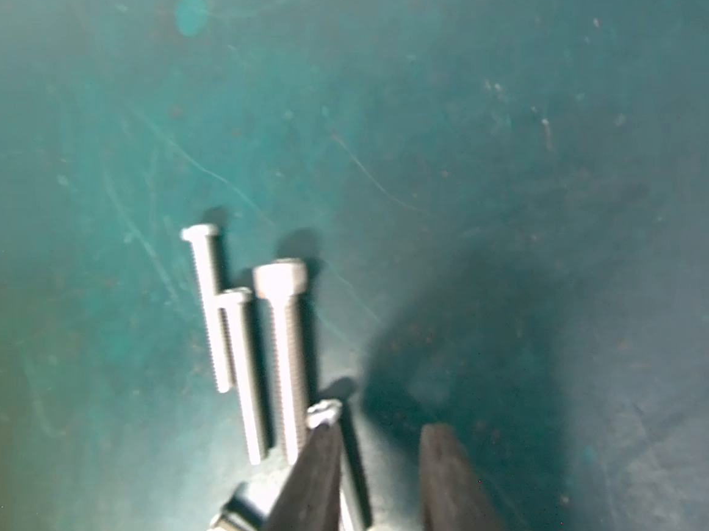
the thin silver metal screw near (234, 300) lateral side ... left
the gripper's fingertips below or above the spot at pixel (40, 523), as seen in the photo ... above
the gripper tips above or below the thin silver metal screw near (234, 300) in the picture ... below
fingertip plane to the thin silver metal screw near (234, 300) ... 2.8 centimeters
